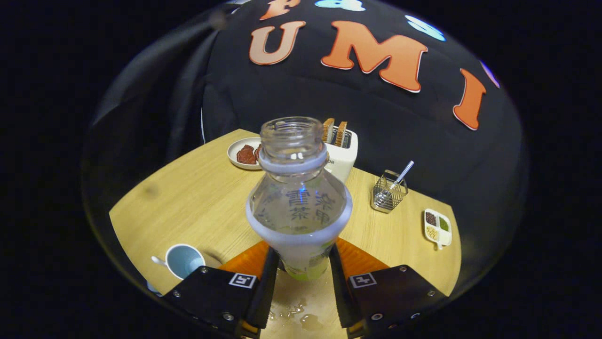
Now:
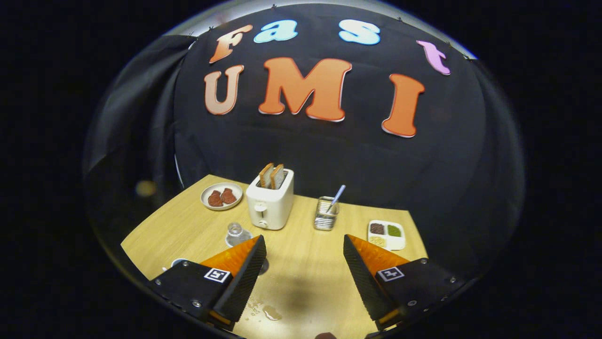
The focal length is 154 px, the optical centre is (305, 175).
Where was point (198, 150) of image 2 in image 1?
[231, 104]
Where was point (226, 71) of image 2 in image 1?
[282, 26]
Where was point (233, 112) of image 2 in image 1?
[284, 63]
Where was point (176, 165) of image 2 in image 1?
[201, 119]
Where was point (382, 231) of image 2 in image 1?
[434, 223]
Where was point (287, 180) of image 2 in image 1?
[354, 142]
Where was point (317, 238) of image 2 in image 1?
[375, 220]
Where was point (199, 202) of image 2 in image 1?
[224, 156]
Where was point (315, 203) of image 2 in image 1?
[371, 178]
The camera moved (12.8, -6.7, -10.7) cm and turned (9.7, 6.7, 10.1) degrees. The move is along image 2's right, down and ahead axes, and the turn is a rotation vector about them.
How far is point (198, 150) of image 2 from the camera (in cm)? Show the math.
Same point in image 1: (231, 104)
Lens distortion: too large to triangulate
Depth by eye ≈ 80.8 cm
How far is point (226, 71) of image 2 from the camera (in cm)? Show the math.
Same point in image 1: (282, 26)
Lens distortion: too large to triangulate
Depth by eye ≈ 52.4 cm
